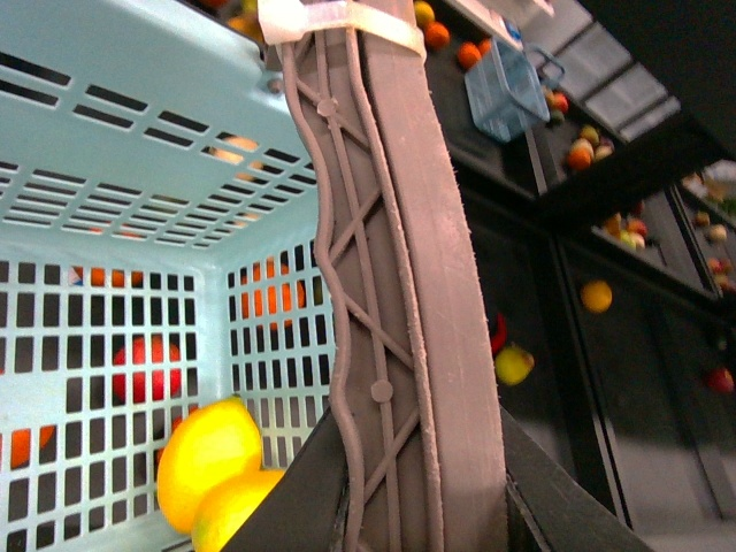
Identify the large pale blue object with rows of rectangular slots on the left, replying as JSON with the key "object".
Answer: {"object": "plastic basket"}
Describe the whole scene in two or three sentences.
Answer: A ribbed, brownish-pink gripper finger with a pale band near its top reaches across the middle of the view, beside a light blue slotted plastic basket holding yellow fruit-like items. Behind it is a dark surface with scattered items that look like fruit, along with a small translucent blue basket. More colourful fruit-like items are blurred in the background.
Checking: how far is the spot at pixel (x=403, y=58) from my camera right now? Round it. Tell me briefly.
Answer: Depth: 3 in.
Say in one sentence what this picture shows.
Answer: The picture shows a close-up of a ribbed gripper finger next to a slotted plastic basket, with colourful fruit-like items around it on dark surfaces.
